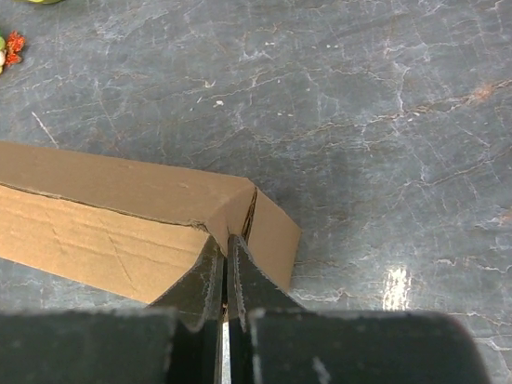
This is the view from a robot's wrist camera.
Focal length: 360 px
How far ahead of your fingertips is the box at (118, 226), counting only the way the gripper faces? A rough figure will do.
Answer:
About 18 mm.
The box at (118, 226) right of the gripper? Answer yes or no.
Answer:
no
